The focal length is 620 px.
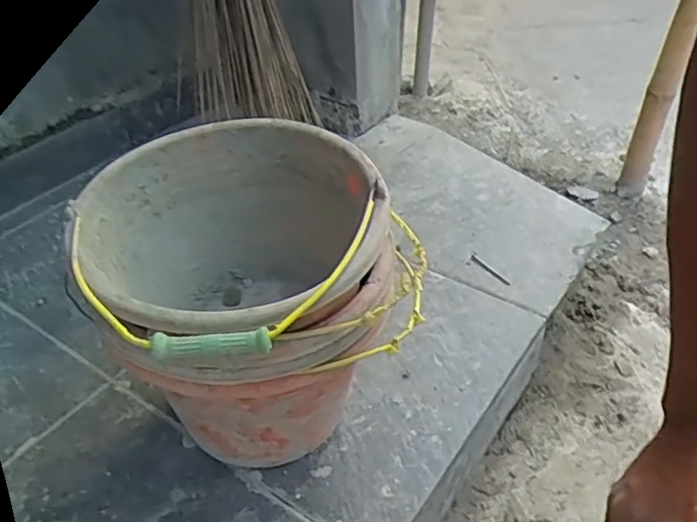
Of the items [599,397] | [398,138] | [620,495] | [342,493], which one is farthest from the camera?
[398,138]

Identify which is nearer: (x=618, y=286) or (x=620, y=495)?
(x=620, y=495)

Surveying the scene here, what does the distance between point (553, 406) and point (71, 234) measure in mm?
646

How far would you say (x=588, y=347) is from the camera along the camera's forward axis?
935 millimetres

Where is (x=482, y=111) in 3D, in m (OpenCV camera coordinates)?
(0.379, -0.422, 1.751)

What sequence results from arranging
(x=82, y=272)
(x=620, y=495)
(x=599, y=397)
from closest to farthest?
(x=620, y=495)
(x=82, y=272)
(x=599, y=397)

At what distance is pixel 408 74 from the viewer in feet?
6.957

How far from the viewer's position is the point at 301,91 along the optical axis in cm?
120.7

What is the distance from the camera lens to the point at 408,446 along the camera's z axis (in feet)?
2.275

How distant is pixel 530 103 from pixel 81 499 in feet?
5.302

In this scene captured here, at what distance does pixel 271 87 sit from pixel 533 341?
682 mm

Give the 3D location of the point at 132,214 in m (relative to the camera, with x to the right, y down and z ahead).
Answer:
(-0.229, -0.049, 0.655)

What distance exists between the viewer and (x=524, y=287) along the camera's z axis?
0.877 meters

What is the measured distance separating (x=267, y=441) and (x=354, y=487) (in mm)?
108

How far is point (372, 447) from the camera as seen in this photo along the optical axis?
0.698m

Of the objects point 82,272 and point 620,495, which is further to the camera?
point 82,272

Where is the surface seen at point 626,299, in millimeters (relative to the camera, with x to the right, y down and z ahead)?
(502, 69, 1119)

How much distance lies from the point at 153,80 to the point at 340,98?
1.449 ft

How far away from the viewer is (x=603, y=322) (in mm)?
1005

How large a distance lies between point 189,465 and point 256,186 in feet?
1.053

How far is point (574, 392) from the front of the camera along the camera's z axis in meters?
0.865

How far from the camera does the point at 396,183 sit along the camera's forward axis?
1137 mm

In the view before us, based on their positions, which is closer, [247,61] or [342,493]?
[342,493]
